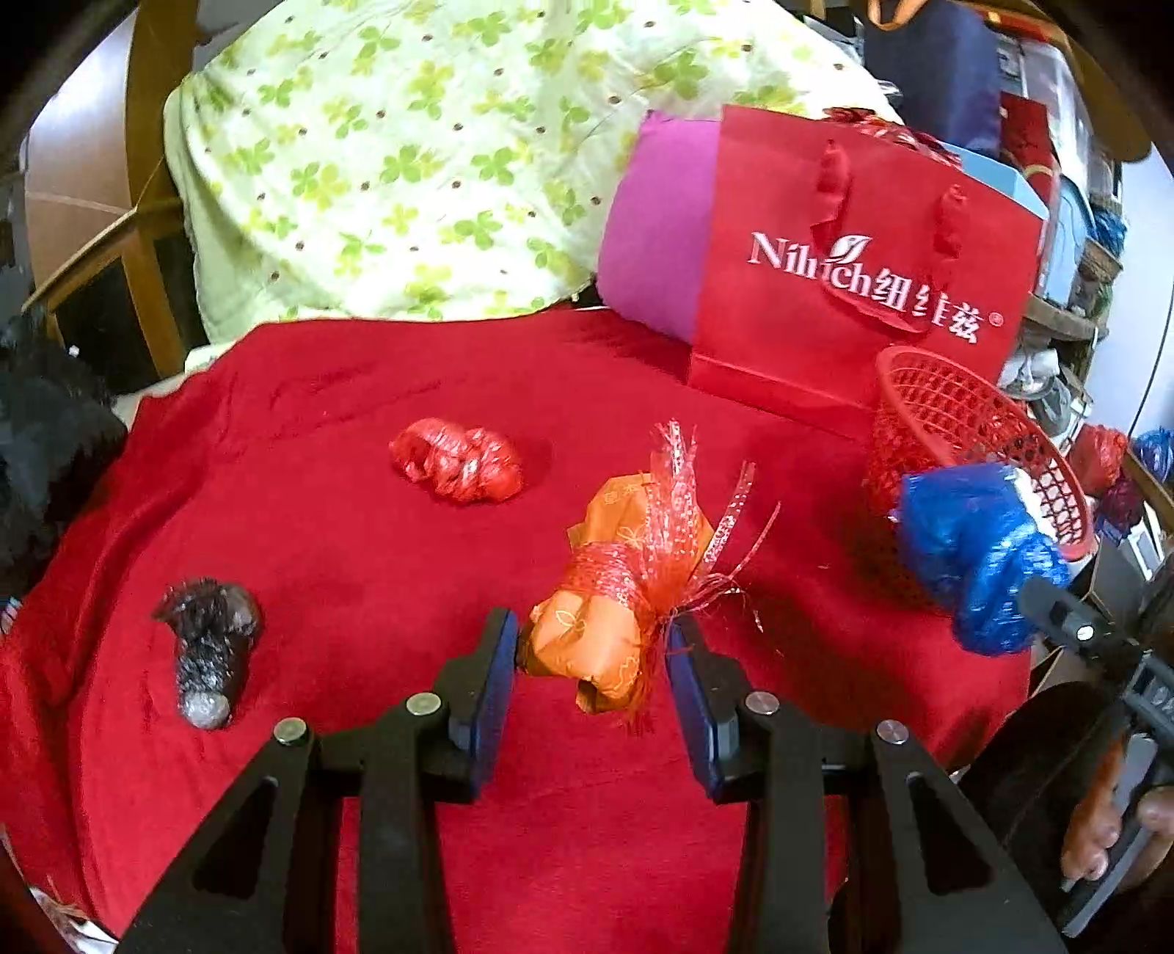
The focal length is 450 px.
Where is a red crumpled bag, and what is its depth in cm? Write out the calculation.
Location: (459, 459)
Endpoints: (448, 501), (464, 427)
Size in the image = √((464 - 448)² + (501 - 427)²) = 76 px
True size ≈ 6.4 cm
Depth = focal length · true size / size in the image = 450 · 6.4 / 76 = 37.9 cm
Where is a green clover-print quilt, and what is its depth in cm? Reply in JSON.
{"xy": [409, 167], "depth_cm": 69.1}
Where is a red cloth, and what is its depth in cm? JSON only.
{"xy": [352, 527], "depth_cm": 35.9}
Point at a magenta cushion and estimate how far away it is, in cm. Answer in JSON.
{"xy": [654, 241], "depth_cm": 54.8}
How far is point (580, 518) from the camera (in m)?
0.356
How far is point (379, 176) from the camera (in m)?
0.674
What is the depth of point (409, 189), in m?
0.713
